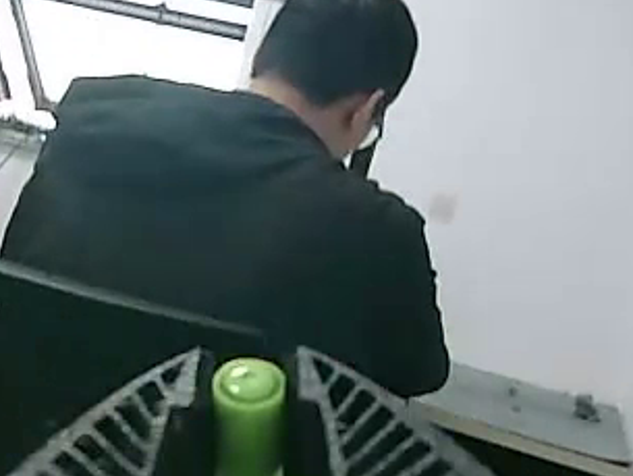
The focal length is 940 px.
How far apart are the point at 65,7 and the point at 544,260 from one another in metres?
1.31

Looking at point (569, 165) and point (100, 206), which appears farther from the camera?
point (569, 165)

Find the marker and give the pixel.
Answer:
[250,439]

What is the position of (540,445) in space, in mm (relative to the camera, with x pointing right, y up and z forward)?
(352, -326, 1490)

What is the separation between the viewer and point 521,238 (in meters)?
2.02

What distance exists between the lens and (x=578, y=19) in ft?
6.45

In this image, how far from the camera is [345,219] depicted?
33.50 inches

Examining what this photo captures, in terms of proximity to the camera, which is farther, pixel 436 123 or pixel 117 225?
pixel 436 123

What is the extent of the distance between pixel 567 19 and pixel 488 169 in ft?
1.16

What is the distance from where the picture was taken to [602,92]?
6.432 ft

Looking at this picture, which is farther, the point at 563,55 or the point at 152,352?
the point at 563,55

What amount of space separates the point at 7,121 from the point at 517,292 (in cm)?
131.7

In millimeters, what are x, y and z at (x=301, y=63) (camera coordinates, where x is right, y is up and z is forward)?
(-15, 185, 990)

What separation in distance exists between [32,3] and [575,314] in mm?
1512

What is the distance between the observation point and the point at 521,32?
2.00 metres

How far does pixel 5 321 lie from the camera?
0.76 meters

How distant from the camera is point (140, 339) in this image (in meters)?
0.75

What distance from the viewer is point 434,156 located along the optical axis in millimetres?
2058
